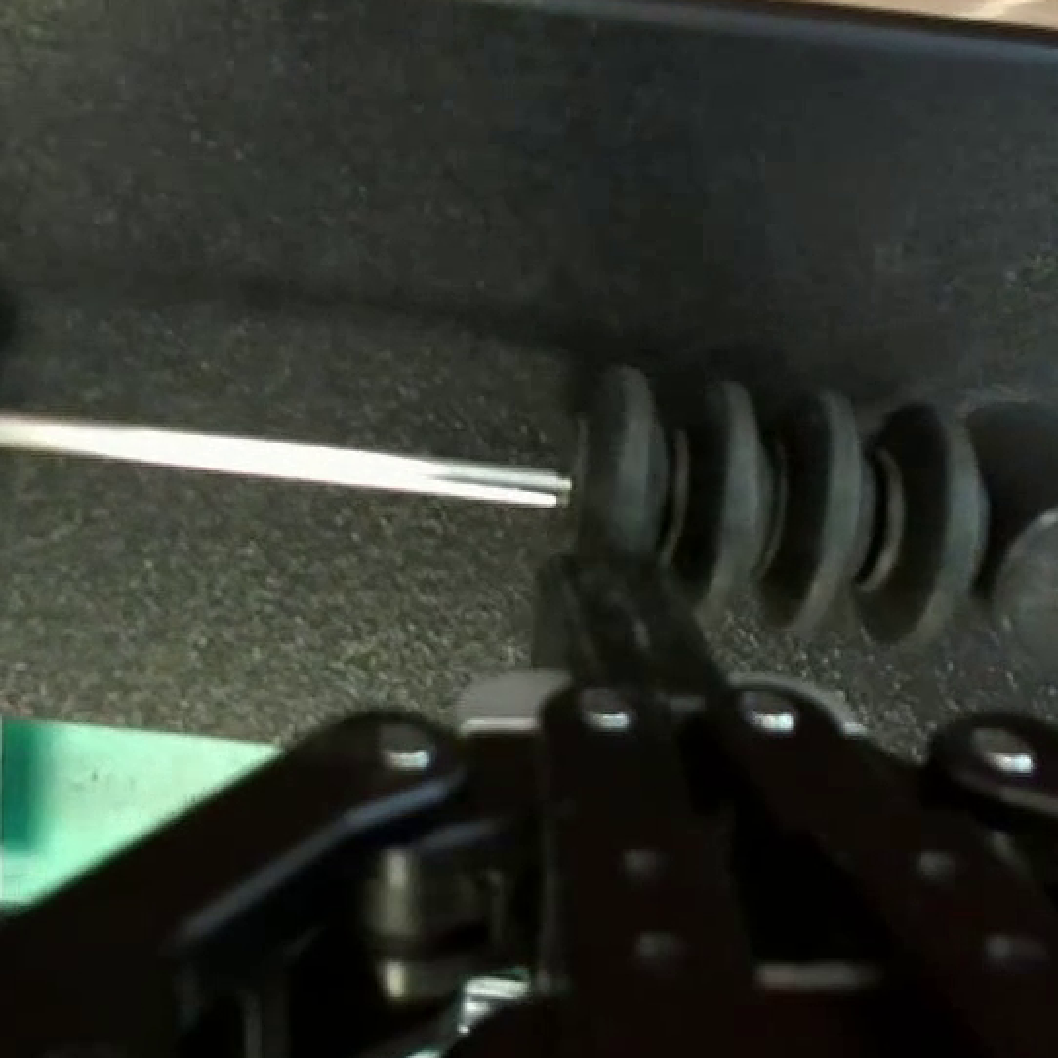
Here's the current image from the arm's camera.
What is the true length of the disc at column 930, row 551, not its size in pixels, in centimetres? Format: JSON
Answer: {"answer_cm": 3.0}
